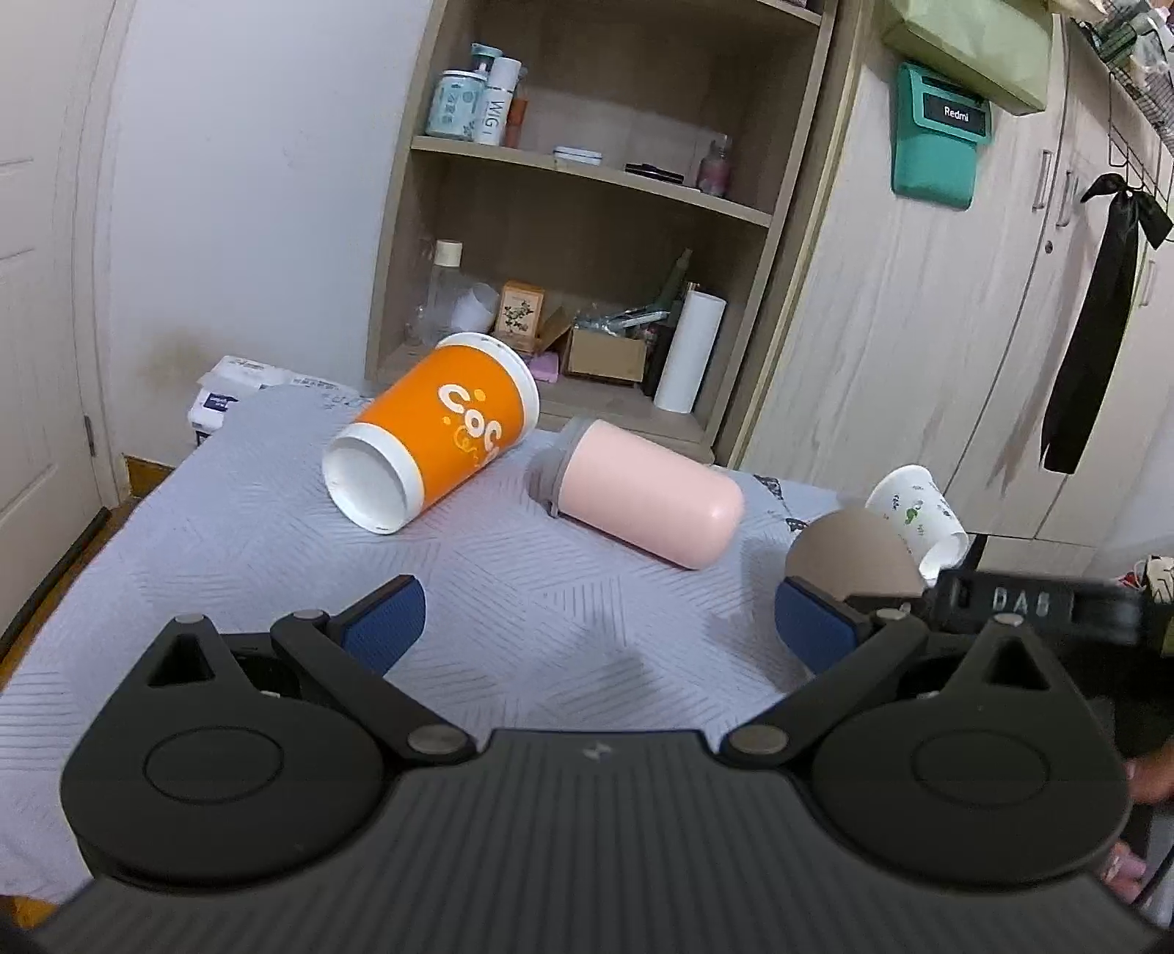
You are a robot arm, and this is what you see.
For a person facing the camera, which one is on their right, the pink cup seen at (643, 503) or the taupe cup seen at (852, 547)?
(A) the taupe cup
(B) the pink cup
(B)
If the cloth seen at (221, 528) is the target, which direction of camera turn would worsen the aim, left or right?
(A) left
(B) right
(B)
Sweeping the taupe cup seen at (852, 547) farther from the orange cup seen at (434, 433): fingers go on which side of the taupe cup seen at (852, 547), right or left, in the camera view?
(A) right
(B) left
(B)
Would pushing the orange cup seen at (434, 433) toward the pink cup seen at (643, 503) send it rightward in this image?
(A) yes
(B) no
(A)
